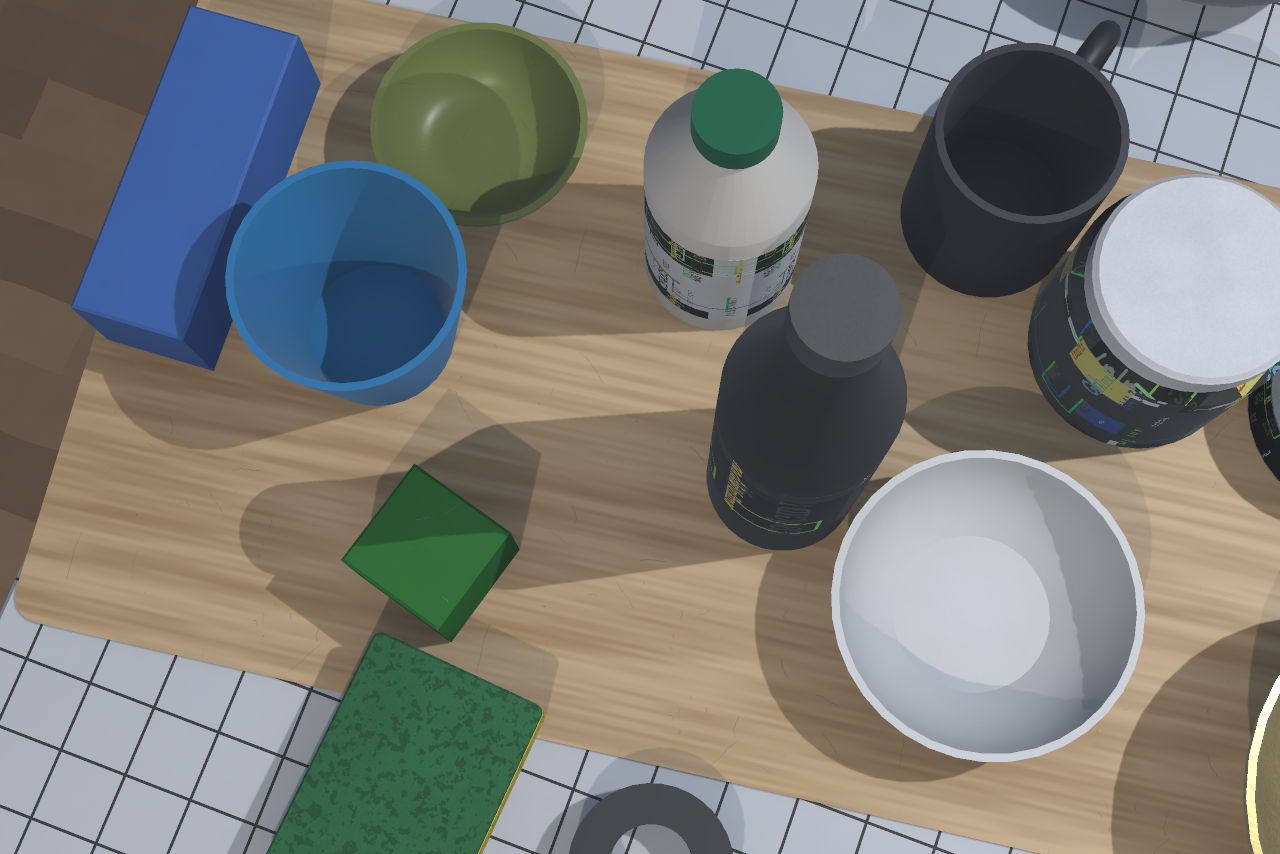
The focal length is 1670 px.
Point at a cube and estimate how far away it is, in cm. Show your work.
Pixel: (432, 552)
Edges: (378, 512), (487, 592)
Span in the image = √((487 − 378)² + (592 − 512)²) = 135 px
Physical span ≈ 5.2 cm
Depth = focal length × physical span ÷ span in the image = 1670 × 5.2 ÷ 135 = 64.3 cm
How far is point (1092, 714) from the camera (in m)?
0.61
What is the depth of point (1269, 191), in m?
0.69
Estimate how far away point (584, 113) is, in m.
0.67
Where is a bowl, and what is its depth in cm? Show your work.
Pixel: (988, 606)
Edges: (832, 606), (1143, 606)
Span in the image = 1143 − 832 = 311 px
Physical span ≈ 11.5 cm
Depth = focal length × physical span ÷ span in the image = 1670 × 11.5 ÷ 311 = 61.8 cm
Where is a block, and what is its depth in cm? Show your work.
Pixel: (196, 185)
Edges: (138, 348), (259, 24)
Span in the image = √((259 − 138)² + (348 − 24)²) = 346 px
Physical span ≈ 13.7 cm
Depth = focal length × physical span ÷ span in the image = 1670 × 13.7 ÷ 346 = 66.1 cm
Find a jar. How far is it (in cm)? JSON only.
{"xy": [1162, 312], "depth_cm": 58.3}
